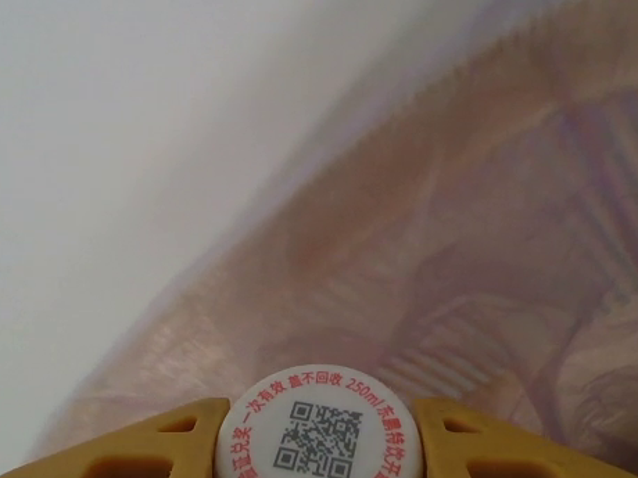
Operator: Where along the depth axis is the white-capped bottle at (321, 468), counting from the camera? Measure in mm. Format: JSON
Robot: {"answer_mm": 66}
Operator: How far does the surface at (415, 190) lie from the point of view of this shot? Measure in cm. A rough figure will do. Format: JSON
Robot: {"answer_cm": 11}
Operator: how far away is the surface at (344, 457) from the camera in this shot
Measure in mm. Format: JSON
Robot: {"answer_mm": 67}
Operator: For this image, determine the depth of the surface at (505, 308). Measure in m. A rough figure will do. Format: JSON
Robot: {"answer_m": 0.15}
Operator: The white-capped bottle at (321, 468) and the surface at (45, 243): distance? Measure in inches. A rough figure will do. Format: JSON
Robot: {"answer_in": 10}
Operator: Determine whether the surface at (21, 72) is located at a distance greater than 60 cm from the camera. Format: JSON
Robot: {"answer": false}
